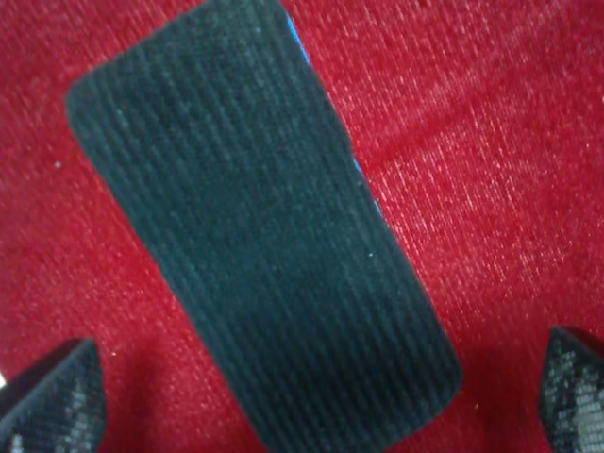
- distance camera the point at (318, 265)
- 12.8 centimeters
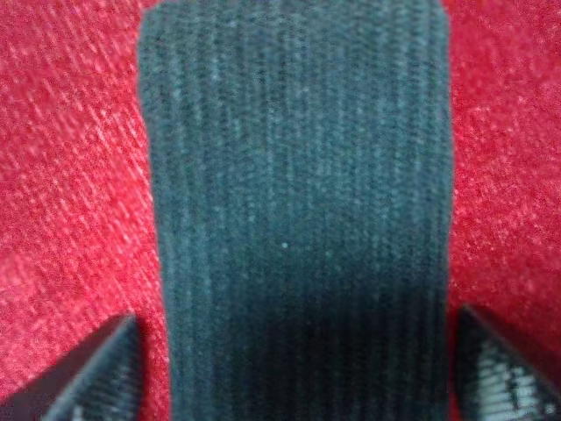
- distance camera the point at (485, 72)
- 11.4 centimeters
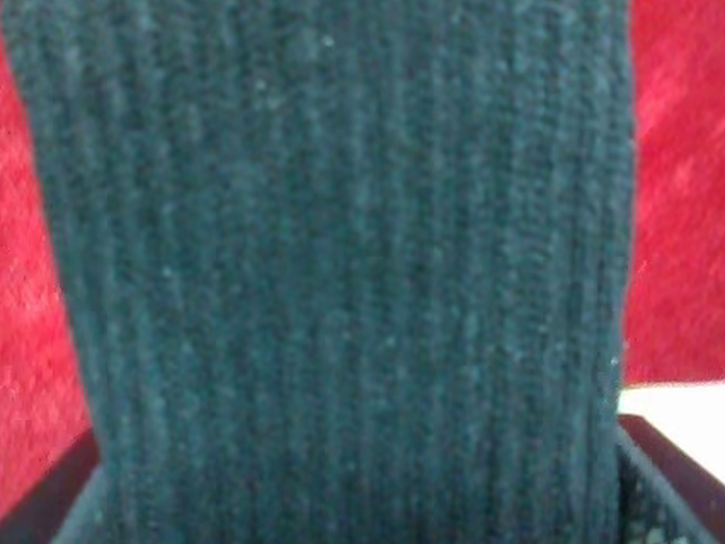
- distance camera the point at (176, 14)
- 7.8 centimeters
